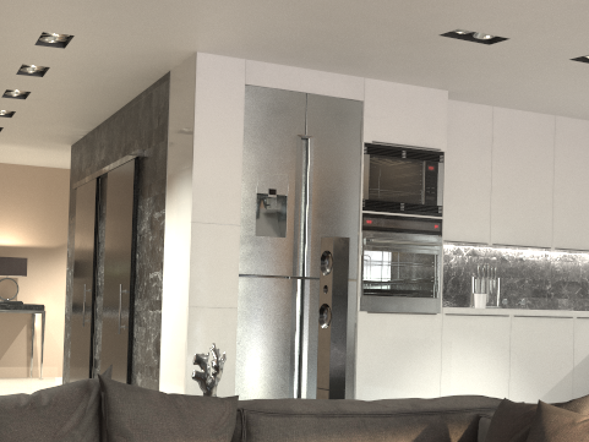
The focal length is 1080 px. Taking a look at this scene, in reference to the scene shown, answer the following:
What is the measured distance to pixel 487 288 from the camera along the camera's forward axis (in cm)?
807

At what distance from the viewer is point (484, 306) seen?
7899 millimetres

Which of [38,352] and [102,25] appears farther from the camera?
[38,352]

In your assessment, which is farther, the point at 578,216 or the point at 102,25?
the point at 578,216

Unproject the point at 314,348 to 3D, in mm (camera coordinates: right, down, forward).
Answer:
(125, 815, 6857)

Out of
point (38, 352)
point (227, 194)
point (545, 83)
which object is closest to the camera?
point (227, 194)

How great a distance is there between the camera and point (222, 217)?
6587 mm

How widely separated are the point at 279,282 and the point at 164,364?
92 cm

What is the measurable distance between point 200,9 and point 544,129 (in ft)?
11.8

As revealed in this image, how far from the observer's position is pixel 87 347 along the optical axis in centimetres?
930

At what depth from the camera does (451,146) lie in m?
7.80

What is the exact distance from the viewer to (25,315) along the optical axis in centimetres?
1266

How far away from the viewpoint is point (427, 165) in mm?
7387

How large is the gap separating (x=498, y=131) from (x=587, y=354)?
179 centimetres

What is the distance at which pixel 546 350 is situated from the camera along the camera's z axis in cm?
783

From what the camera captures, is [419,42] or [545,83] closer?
[419,42]

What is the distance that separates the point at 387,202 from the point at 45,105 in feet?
10.1

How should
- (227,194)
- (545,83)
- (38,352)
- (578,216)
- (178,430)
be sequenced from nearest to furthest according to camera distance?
1. (178,430)
2. (227,194)
3. (545,83)
4. (578,216)
5. (38,352)

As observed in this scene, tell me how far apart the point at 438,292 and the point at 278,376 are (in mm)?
1365

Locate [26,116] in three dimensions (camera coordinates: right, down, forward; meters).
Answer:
(-2.28, -0.88, 9.23)

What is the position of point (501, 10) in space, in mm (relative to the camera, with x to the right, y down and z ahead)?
(1036, -1050, 5420)

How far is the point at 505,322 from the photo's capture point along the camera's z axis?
7.65 metres

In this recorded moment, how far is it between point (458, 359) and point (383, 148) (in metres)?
1.55
